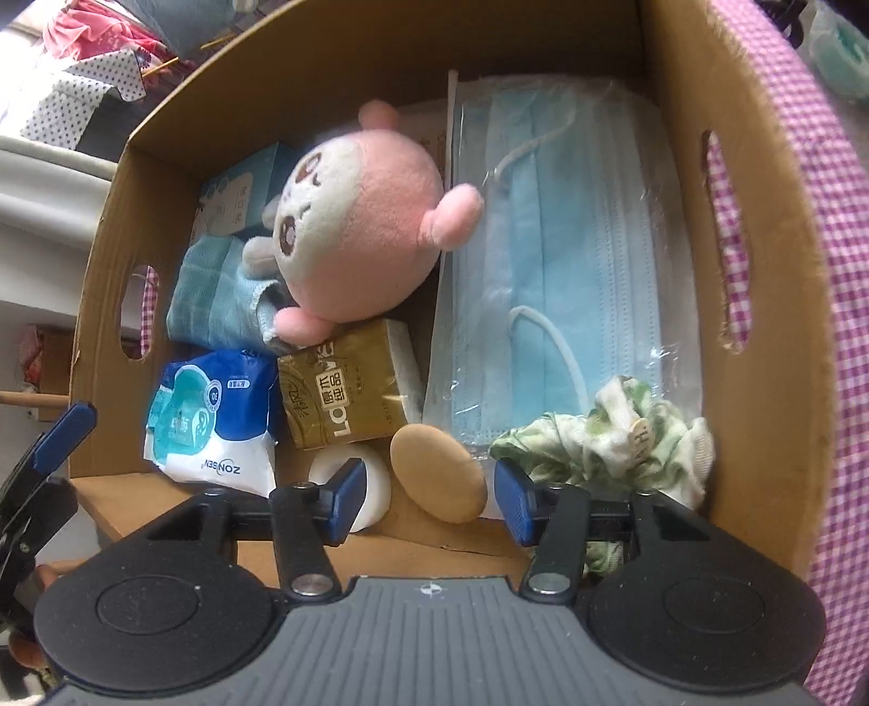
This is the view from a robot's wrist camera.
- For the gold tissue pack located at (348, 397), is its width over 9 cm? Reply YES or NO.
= NO
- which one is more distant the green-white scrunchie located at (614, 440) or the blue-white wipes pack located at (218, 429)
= blue-white wipes pack
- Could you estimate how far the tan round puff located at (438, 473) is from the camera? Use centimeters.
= 16.8
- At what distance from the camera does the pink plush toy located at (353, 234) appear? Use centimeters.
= 15.0
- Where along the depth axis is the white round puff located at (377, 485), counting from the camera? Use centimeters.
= 19.5
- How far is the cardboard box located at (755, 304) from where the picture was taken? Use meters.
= 0.083
